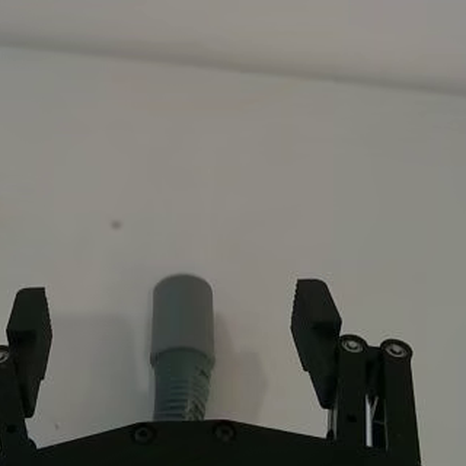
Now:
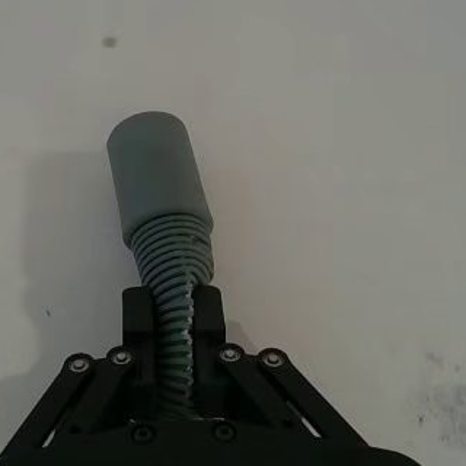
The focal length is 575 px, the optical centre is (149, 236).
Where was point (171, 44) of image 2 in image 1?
[150, 232]
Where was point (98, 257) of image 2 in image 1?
[86, 391]
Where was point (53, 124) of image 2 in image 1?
[59, 288]
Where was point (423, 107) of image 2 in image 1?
[332, 287]
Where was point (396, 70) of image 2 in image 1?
[314, 259]
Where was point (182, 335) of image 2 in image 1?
hidden
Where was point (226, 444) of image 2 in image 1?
on the gripper
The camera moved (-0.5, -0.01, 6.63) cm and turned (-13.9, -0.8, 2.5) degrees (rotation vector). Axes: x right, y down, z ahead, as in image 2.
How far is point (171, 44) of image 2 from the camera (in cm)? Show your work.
In image 1: (150, 232)
Lens distortion: small
Without the rotation = (150, 232) rotated by (13.9, 0.8, -2.5) degrees = (155, 89)
Parallax in y = 89 - 44 = 45 px
Pixels from centre = 89 - 236 = -147 px
Depth = (focal length × move down - pixels from centre × move ahead) / parallax = (575 × (-0.01) - (-147) × 6.63) / 45 = (-5.75 - (-974.61)) / 45 = 968.86 / 45 = 21.5 cm
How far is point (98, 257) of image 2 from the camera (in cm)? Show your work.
In image 1: (86, 391)
Lens distortion: small
Without the rotation = (86, 391) rotated by (13.9, 0.8, -2.5) degrees = (100, 250)
Parallax in y = 250 - 257 = -7 px, too small to triangulate
Depth ≈ 18.0 cm
